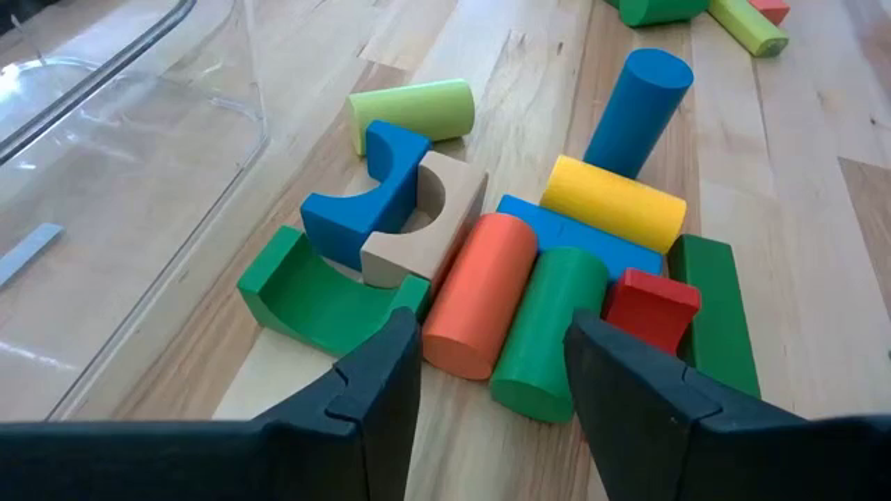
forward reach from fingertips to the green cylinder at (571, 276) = 0.056m.
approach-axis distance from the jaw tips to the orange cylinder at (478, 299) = 0.044m.
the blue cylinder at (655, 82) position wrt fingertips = 0.076m to the right, 0.059m up and 0.106m forward.
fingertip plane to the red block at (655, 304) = 0.052m.
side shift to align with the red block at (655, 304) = 0.065m to the right.
